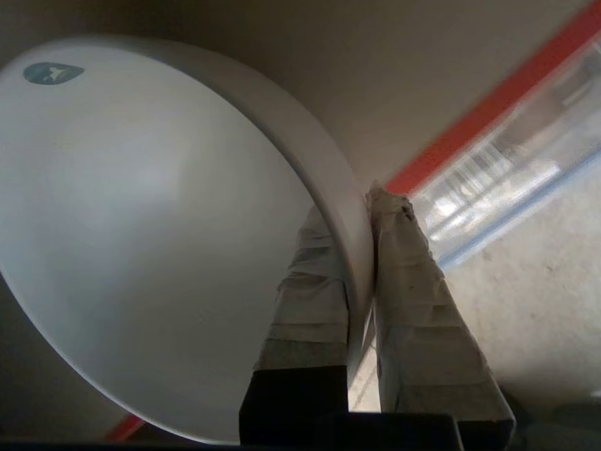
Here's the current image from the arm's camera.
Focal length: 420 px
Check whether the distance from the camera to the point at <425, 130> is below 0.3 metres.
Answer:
Yes
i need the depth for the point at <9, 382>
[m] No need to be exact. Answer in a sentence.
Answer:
In this image, the depth of the point at <9, 382> is roughly 0.35 metres.
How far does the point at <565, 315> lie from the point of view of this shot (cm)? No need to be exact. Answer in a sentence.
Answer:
The point at <565, 315> lies at roughly 59 centimetres from the camera.
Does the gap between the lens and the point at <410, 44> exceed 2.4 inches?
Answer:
Yes
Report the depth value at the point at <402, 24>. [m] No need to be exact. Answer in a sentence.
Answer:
The point at <402, 24> sits 0.13 metres from the camera.
